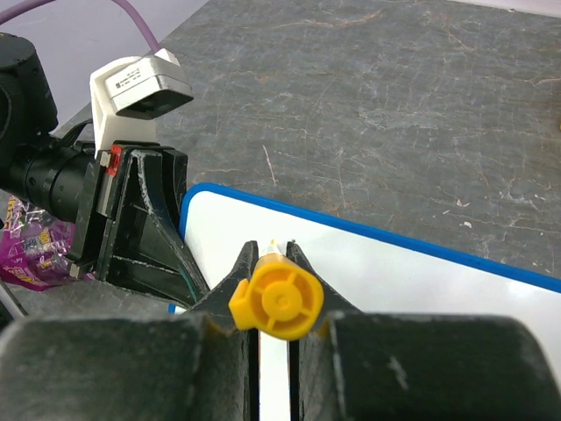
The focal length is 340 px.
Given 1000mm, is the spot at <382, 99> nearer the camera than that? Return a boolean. True
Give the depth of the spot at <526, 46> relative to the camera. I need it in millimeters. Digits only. 440
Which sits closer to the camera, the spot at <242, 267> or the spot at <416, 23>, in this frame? spot at <242, 267>
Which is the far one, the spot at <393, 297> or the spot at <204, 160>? spot at <204, 160>
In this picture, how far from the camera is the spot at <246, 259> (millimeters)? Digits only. 127
